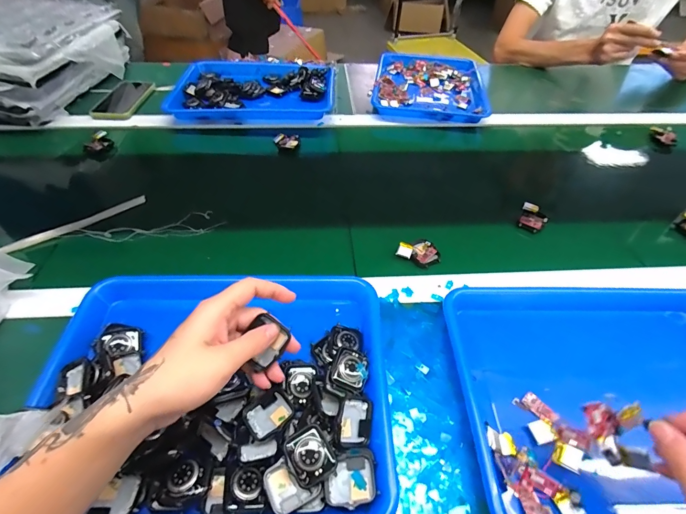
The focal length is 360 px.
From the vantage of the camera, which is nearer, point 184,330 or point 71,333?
point 184,330

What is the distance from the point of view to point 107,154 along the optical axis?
66.0 cm

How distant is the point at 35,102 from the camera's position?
66.1 cm

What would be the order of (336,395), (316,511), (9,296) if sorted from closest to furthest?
1. (316,511)
2. (336,395)
3. (9,296)

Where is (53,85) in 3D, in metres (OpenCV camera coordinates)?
(-0.559, -0.331, 0.687)

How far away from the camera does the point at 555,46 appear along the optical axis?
88.8 cm

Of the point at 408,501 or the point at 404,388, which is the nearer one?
the point at 408,501

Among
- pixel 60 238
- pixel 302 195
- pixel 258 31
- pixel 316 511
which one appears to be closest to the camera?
pixel 316 511

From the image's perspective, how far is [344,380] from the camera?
1.158 feet

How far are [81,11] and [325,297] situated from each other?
0.869 metres

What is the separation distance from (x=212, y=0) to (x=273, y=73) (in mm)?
1656

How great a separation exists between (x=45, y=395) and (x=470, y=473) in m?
0.405

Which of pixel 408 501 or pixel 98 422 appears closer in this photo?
pixel 98 422

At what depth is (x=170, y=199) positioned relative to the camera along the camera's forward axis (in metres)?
0.672

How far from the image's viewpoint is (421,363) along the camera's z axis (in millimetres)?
392

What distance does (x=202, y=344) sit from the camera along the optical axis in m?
0.266

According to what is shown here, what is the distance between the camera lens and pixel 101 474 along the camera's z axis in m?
0.245

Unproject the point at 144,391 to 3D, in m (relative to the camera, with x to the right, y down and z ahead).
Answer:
(-0.137, 0.093, 0.245)

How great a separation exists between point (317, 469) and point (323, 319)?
6.45 inches

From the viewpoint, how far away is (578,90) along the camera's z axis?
107.4 cm

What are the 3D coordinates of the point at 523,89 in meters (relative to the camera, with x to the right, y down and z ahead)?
(0.520, -0.483, 1.025)

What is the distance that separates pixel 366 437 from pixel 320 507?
2.77 inches

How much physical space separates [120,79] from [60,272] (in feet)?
1.894
